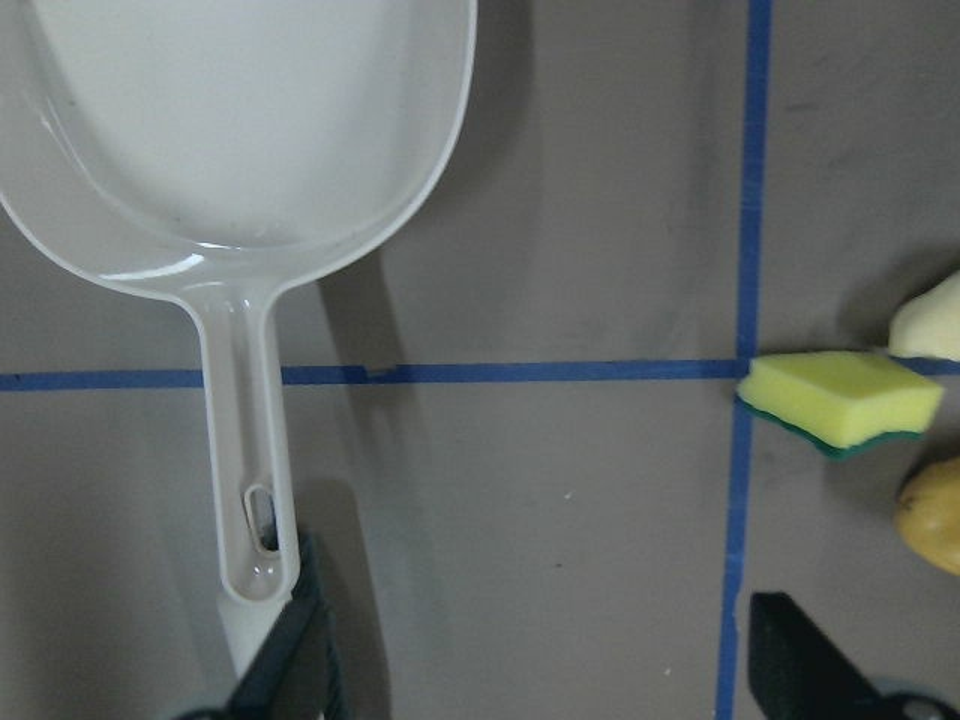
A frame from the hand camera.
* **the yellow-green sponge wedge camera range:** 0.29 meters
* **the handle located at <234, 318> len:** 0.13 meters
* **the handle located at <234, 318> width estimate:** 0.03 meters
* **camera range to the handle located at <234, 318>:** 0.28 meters
